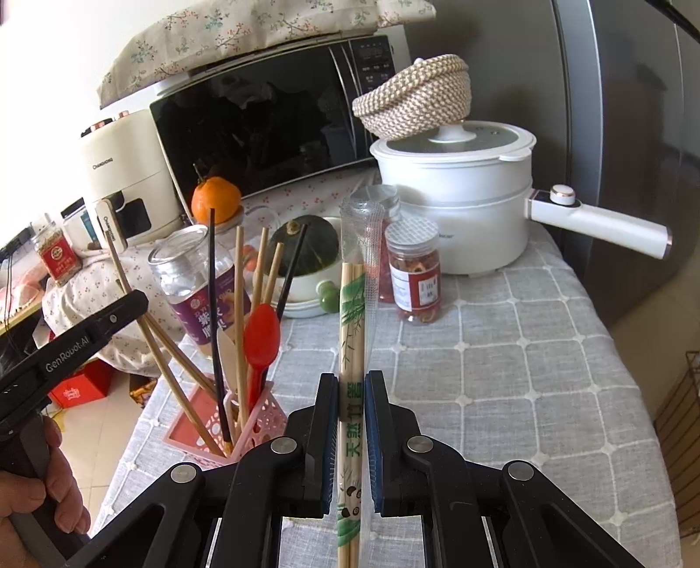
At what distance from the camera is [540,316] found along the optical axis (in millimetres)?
352

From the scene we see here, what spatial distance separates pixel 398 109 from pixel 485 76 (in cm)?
32.8

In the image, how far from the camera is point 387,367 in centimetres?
35.5

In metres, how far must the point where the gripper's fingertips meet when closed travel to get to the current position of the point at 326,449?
0.05

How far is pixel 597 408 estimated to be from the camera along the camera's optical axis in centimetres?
23.6

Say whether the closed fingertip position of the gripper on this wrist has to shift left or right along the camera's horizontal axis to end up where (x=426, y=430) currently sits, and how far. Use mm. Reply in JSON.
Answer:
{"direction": "right", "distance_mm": 71}

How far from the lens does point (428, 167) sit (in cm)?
34.9

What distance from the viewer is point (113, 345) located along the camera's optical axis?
612 millimetres

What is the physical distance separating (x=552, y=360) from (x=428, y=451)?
304 mm

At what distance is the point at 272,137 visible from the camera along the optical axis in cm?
52.9

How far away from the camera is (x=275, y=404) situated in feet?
0.81

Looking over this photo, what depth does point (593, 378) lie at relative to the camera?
0.26 meters

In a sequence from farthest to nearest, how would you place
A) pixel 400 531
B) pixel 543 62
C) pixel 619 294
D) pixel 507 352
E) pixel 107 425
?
pixel 107 425
pixel 619 294
pixel 543 62
pixel 507 352
pixel 400 531

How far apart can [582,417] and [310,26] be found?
0.67 meters

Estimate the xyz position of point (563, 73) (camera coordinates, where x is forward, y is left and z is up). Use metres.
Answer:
(0.330, -0.334, 0.347)

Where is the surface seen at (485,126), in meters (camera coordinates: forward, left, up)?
(0.429, -0.214, 0.266)

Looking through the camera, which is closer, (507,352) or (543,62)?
(507,352)

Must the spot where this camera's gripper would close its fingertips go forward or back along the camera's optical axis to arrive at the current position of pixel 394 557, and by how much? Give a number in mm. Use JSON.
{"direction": "forward", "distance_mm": 60}

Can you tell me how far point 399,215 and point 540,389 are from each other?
0.25m

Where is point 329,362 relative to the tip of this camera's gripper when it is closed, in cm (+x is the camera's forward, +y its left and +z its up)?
(25.0, 2.7, -4.6)

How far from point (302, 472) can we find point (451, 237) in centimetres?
37.2

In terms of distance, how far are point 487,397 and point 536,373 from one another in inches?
2.53

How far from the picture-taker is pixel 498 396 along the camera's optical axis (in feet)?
0.95

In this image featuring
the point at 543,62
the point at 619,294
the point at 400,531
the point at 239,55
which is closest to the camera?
the point at 400,531

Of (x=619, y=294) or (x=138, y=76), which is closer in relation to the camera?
(x=138, y=76)

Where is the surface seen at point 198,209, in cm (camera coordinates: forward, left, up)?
(44.1, 23.4, 12.9)

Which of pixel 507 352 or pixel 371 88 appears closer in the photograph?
pixel 507 352
